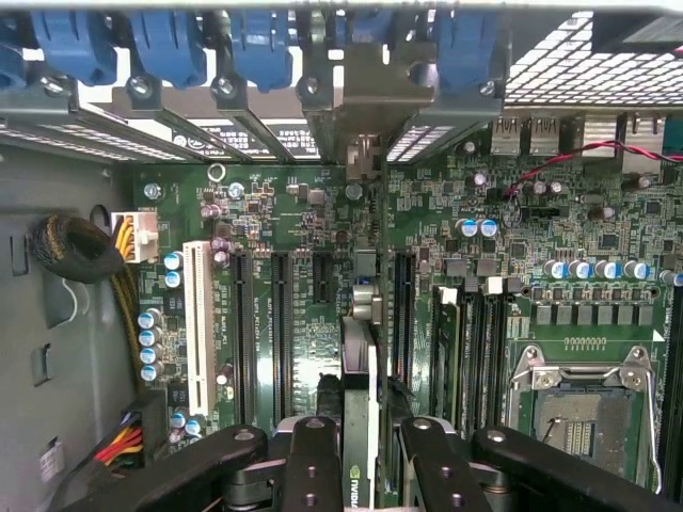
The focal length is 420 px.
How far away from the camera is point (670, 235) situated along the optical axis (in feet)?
0.69

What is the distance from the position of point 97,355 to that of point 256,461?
0.450ft

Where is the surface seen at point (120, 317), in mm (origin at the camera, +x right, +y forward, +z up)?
(-111, 211, -28)

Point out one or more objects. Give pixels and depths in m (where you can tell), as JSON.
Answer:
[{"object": "green motherboard", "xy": [300, 213], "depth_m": 0.210}, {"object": "CPU socket", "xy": [582, 417], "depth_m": 0.219}, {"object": "gpu", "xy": [362, 341]}]

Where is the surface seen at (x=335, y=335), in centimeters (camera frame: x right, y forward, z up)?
(-0.3, 21.5, -3.8)

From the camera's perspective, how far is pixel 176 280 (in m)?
0.21

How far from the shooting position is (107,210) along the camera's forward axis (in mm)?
198

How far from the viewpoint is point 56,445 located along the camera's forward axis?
165 millimetres

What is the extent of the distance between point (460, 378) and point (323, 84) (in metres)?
0.17

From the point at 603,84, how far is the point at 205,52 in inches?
5.11

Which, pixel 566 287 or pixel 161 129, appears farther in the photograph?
pixel 566 287

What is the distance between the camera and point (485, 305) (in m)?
0.21

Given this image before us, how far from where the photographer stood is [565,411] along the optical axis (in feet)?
0.72

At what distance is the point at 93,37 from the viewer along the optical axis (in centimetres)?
8.6

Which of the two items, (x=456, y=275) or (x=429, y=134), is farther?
(x=456, y=275)

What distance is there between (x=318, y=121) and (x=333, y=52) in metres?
0.02

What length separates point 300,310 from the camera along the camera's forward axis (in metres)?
0.21

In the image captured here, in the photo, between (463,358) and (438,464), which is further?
(463,358)
